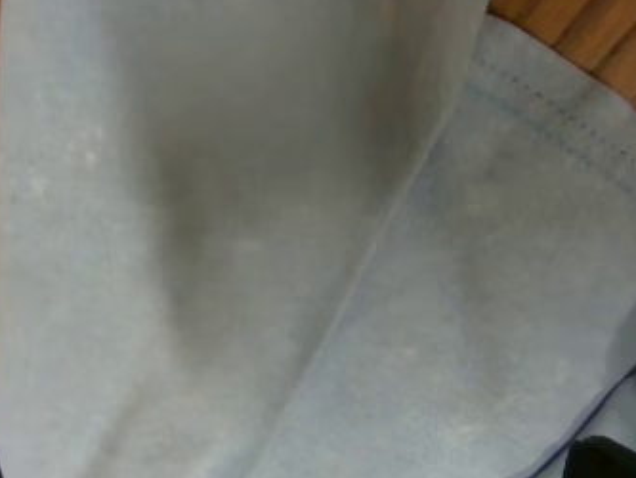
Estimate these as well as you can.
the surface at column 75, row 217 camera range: 154 mm
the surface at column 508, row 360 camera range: 164 mm
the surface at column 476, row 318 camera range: 160 mm
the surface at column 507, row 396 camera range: 169 mm
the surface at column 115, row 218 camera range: 154 mm
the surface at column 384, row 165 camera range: 145 mm
